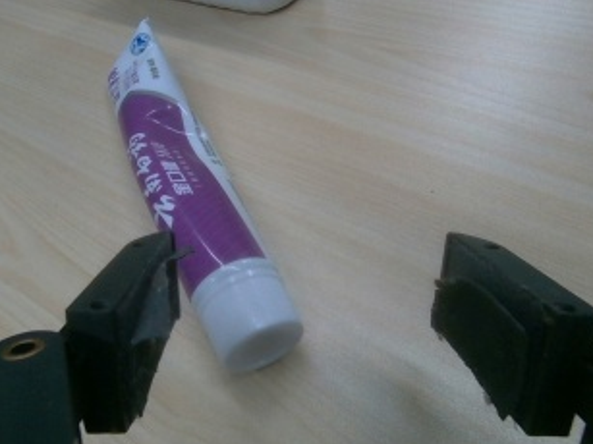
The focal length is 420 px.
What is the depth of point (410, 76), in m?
0.209
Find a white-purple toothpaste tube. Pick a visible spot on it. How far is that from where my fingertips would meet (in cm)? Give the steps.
Where the fingertips would meet: pixel (302, 254), depth ≈ 11.2 cm
White-purple toothpaste tube: pixel (228, 275), depth ≈ 12.3 cm
Ahead = object depth − fingertip depth = 12.3 − 11.2 = 1.1 cm
Right of the fingertips ≈ -2.1 cm
Down from the fingertips ≈ 0.7 cm
Distance = √(ahead² + right² + down²) = √(1.1² + (-2.1)² + 0.7²) = 2.5 cm
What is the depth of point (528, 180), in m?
0.163
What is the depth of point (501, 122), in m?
0.182
